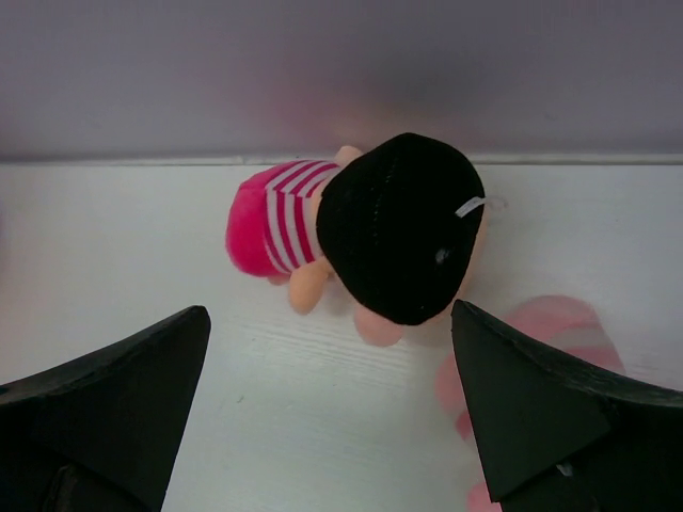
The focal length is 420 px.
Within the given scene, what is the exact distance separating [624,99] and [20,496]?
272mm

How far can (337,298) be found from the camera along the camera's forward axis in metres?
0.310

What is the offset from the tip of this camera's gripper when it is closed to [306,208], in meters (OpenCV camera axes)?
(-0.017, -0.049, 0.101)

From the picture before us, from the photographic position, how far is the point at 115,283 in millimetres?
398

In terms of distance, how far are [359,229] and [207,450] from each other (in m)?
0.222

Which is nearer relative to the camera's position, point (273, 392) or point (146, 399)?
point (146, 399)

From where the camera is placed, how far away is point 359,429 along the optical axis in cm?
28.3

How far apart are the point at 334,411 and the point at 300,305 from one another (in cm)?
8.1

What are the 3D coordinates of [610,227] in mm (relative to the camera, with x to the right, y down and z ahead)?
(163, -19, 255)

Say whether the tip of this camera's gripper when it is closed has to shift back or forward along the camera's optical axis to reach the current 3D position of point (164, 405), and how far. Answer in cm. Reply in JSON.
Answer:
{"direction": "back", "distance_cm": 3.8}

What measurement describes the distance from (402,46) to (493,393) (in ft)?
0.560

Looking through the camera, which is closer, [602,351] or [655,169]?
[602,351]

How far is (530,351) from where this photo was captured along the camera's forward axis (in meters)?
0.096

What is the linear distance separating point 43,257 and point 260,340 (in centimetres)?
29.1

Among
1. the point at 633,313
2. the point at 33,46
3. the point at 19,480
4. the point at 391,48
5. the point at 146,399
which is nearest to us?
the point at 19,480

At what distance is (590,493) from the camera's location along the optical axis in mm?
69

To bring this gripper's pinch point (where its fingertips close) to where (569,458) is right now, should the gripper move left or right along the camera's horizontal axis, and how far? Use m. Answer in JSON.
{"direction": "right", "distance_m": 0.044}

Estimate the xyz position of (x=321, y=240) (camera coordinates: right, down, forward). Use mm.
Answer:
(-13, -11, 240)

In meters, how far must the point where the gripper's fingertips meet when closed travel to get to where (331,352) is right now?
0.161

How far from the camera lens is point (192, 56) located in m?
0.245

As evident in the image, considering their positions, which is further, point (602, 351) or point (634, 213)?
point (634, 213)

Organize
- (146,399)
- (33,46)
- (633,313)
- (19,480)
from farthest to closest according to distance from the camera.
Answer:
1. (33,46)
2. (633,313)
3. (146,399)
4. (19,480)

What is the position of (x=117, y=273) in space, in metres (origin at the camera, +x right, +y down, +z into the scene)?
(-0.215, 0.014, 0.399)

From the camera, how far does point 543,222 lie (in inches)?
10.60

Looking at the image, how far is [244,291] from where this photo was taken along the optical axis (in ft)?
1.119

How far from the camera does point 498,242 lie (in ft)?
0.908

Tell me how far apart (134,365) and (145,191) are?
35.7cm
